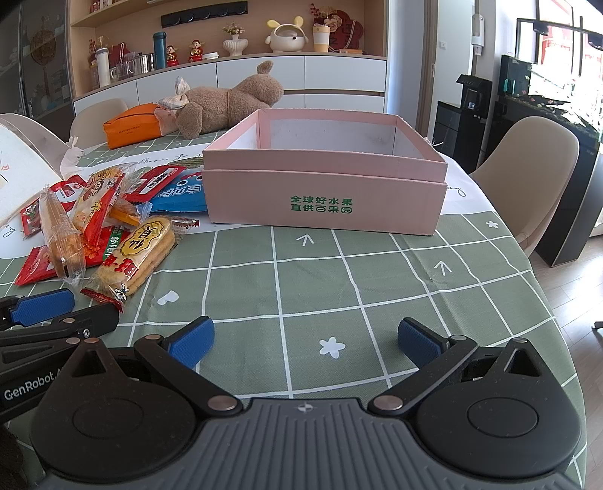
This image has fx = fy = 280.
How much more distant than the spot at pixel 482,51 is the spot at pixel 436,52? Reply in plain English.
Looks like 748 millimeters.
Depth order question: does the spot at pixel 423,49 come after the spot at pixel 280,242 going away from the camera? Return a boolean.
True
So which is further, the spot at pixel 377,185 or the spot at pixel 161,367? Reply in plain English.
That would be the spot at pixel 377,185.
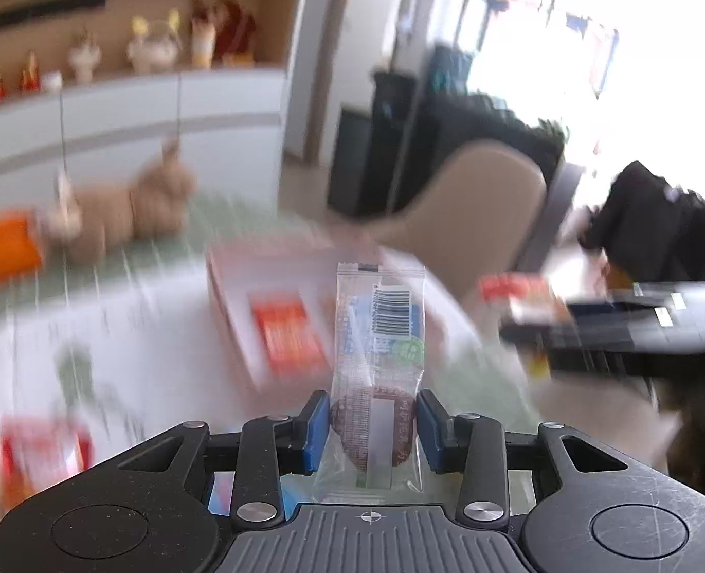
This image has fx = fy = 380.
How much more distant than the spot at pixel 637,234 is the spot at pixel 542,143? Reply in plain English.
Looks like 467 millimeters.
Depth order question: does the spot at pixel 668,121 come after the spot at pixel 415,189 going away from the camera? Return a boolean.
False
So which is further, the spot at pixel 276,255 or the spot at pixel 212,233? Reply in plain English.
That would be the spot at pixel 212,233.
